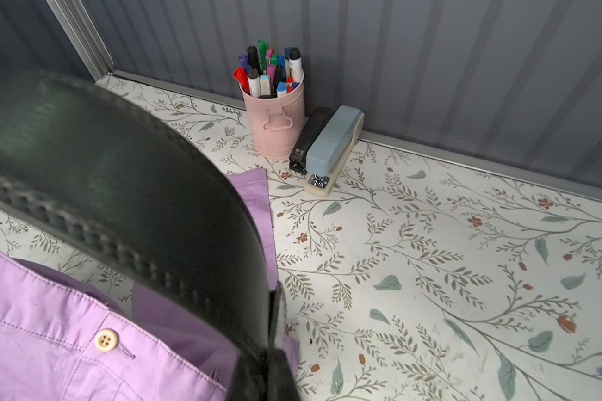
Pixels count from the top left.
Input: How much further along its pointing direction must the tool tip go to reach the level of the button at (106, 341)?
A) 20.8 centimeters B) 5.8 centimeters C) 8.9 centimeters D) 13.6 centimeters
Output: C
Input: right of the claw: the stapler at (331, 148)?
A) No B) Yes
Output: B
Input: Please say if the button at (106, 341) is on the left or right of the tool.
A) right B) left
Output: B
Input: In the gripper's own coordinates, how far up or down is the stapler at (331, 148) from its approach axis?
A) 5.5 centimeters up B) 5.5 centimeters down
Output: B
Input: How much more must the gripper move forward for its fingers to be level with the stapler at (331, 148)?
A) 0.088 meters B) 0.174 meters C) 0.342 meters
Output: C
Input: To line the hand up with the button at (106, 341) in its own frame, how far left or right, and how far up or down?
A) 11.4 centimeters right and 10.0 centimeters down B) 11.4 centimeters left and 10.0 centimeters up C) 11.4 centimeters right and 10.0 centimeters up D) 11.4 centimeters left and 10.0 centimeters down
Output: D
